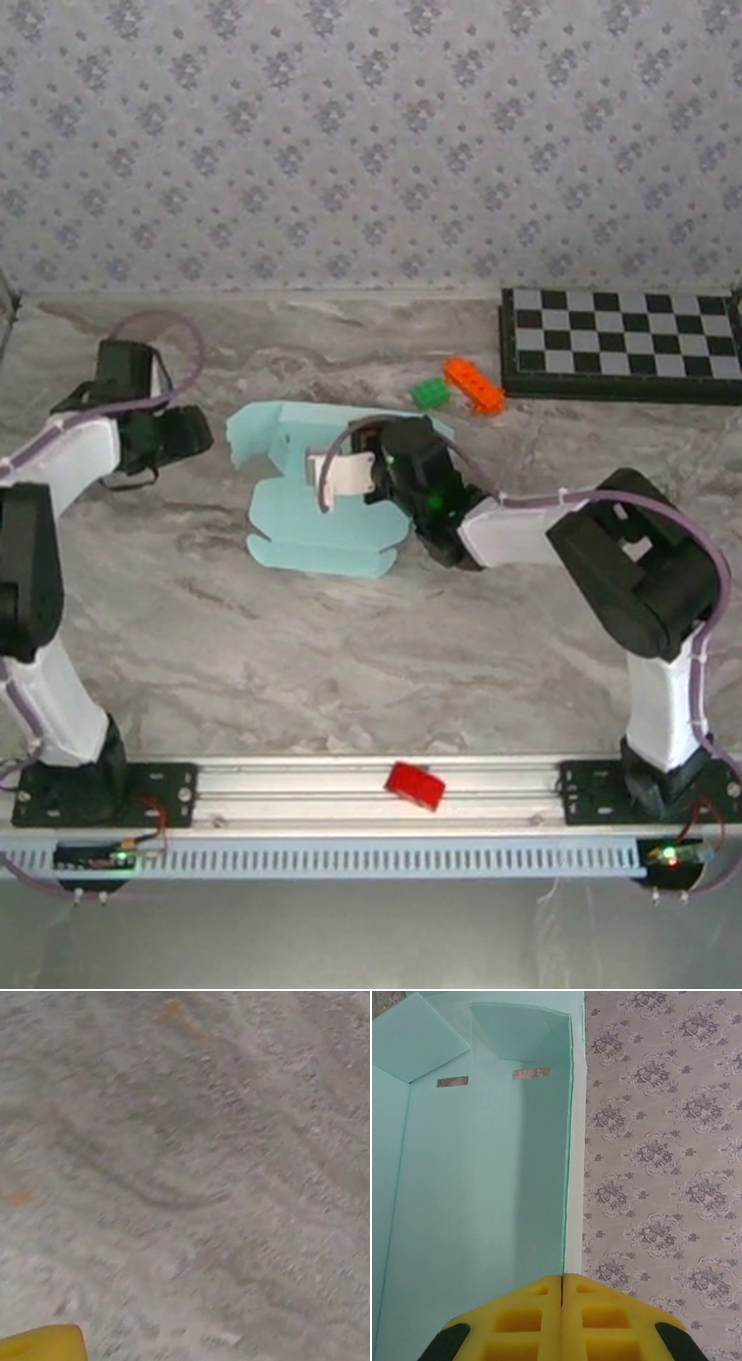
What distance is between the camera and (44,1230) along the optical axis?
14.4cm

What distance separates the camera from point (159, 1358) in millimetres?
148

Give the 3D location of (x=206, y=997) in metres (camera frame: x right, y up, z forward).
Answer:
(0.006, 0.050, 0.147)

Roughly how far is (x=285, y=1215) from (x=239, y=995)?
6.3 cm

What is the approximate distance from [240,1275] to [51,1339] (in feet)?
0.237

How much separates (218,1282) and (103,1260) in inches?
1.24

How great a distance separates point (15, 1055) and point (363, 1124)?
0.097m

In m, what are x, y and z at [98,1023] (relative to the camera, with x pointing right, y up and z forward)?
(-0.023, 0.041, 0.145)

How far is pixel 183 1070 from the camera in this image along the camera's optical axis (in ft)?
0.482

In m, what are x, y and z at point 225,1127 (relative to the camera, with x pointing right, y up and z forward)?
(0.011, 0.014, 0.148)

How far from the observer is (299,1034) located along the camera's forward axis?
0.150 m

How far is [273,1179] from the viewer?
0.150m

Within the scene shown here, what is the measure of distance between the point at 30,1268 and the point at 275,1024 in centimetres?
9.3

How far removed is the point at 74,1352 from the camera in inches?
3.66

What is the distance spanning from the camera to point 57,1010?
0.471ft

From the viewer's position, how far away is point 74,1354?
0.305 feet

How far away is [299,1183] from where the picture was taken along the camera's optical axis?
0.151m

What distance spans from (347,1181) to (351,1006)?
5.1 cm
